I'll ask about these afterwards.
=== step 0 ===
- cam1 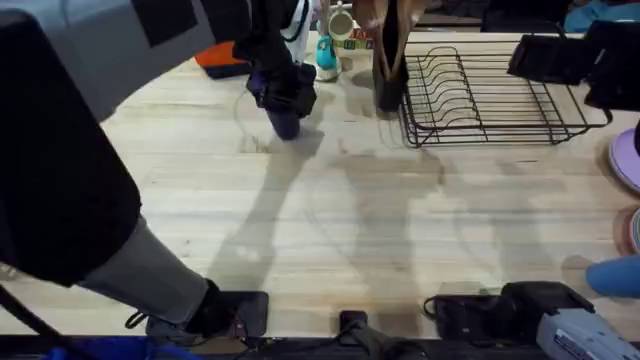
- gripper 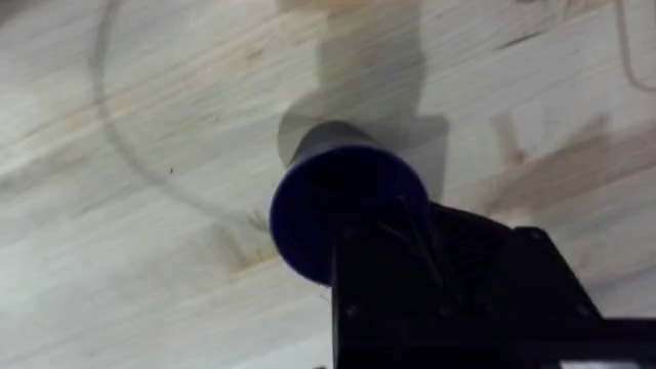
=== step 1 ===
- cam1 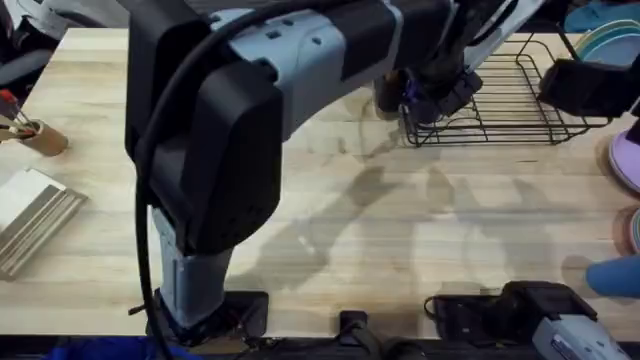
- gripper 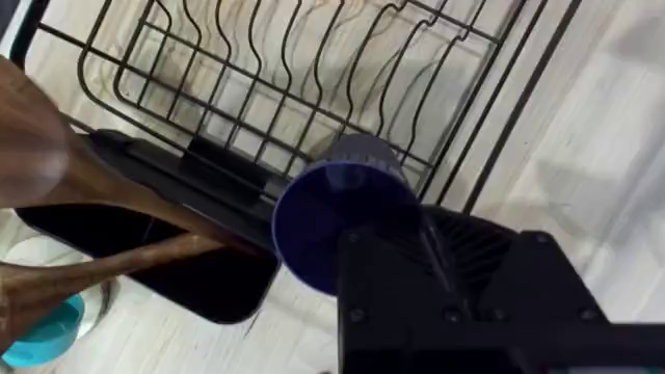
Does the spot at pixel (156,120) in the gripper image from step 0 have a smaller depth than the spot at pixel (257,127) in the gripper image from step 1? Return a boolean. true
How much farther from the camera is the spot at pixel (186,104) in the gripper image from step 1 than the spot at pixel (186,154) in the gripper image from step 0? 0.062 m
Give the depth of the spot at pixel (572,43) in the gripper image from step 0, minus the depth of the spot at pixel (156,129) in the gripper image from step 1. -0.071 m
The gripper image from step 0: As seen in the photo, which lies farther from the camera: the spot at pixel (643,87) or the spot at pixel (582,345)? the spot at pixel (643,87)
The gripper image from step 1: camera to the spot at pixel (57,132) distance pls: around 0.163 m
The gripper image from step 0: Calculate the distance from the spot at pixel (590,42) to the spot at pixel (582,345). around 0.239 m
